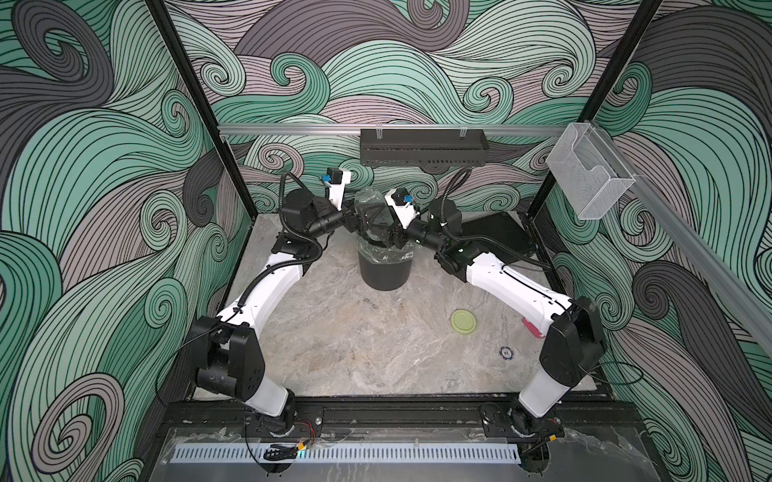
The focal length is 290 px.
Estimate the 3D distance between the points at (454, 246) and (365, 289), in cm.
45.2
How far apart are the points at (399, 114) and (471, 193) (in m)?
0.464
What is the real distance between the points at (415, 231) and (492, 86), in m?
0.549
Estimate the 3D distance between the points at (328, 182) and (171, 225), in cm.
48.6
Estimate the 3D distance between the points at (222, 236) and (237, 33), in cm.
63.2
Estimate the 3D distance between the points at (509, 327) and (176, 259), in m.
1.006
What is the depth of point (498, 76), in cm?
86.3
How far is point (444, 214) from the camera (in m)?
0.579
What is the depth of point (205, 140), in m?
0.944
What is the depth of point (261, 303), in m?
0.485
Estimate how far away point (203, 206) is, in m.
0.932
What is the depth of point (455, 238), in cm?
62.5
